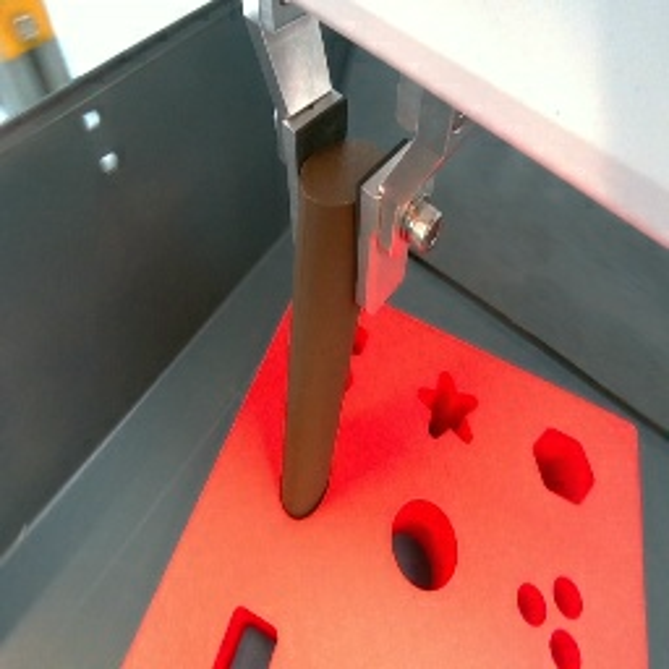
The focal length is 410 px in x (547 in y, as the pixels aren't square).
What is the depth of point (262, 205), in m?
0.34
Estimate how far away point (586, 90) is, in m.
0.07
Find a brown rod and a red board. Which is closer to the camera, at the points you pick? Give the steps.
Brown rod: at (325, 283), depth ≈ 12.4 cm
Red board: at (523, 503), depth ≈ 22.7 cm
Comparison: 12.4 < 22.7
Closer to the camera: brown rod
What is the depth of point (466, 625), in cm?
19.7
